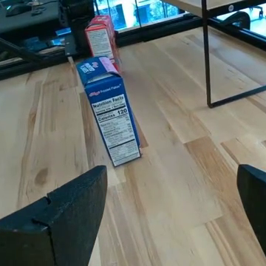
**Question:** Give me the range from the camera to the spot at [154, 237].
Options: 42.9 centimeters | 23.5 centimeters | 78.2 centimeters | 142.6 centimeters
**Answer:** 23.5 centimeters

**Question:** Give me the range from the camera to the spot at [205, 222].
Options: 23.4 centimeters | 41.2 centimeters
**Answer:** 23.4 centimeters

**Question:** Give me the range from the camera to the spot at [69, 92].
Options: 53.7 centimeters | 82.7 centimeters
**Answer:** 53.7 centimeters

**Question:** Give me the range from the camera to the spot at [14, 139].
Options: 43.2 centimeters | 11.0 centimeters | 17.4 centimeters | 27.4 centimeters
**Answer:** 43.2 centimeters

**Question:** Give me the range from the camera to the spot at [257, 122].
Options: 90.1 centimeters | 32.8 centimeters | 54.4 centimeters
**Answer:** 32.8 centimeters

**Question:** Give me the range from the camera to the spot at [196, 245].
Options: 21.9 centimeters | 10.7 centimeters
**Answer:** 21.9 centimeters

